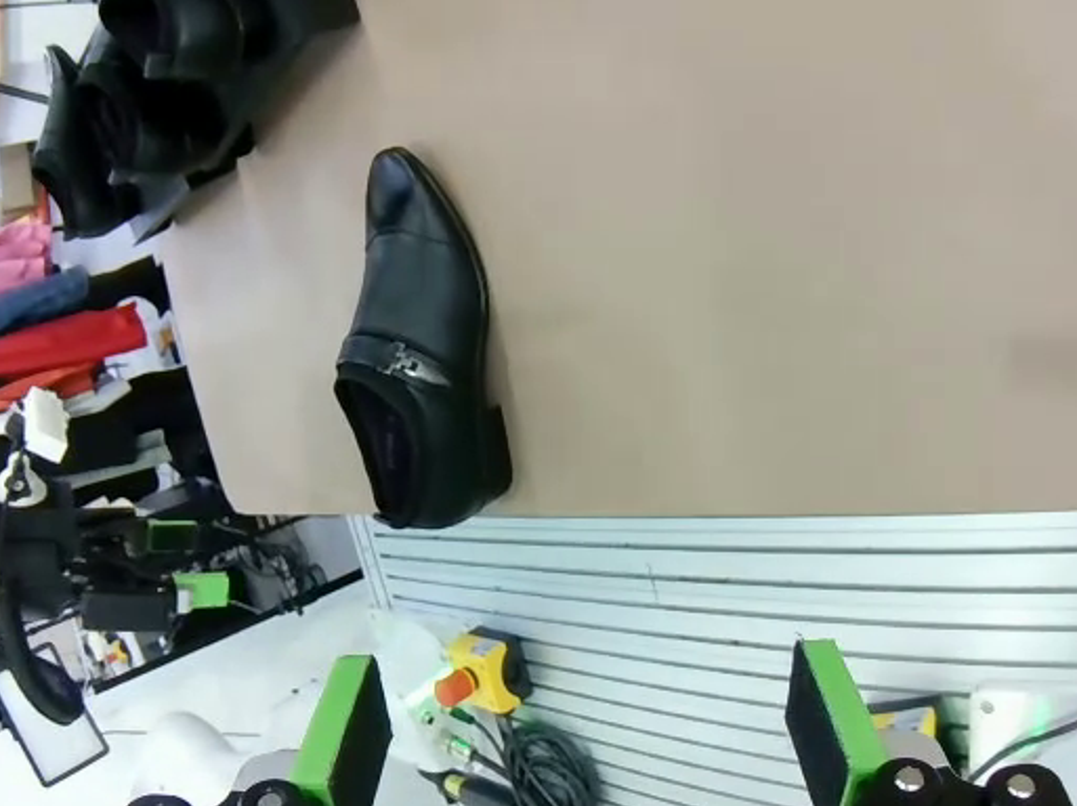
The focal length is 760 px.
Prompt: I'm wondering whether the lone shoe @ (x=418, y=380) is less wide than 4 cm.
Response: No.

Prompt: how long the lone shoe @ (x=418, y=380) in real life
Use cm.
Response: 27.0 cm.

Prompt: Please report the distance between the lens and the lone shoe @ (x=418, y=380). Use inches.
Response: 19.4 in.

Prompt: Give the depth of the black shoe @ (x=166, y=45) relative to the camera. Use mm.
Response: 467 mm.

